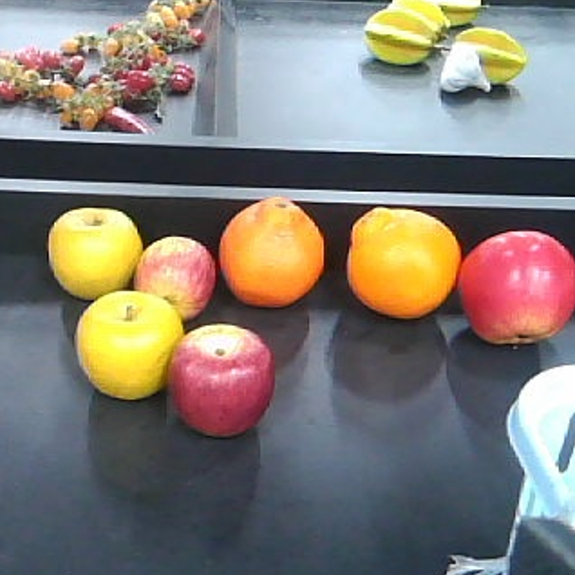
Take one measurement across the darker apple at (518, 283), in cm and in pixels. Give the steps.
Real size ≈ 8.9 cm
Edges: (518, 230), (518, 342)
Size in pixels = 342 - 230 = 112 px
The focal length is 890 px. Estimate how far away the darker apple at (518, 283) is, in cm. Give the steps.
Depth = focal length · real size / size in pixels = 890 · 8.9 / 112 = 70.7 cm
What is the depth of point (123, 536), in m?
0.57
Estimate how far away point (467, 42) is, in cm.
116.3
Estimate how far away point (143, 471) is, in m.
0.61
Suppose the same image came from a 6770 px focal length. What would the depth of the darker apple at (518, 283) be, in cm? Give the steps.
Depth = focal length · real size / size in pixels = 6770 · 8.9 / 112 = 538.0 cm
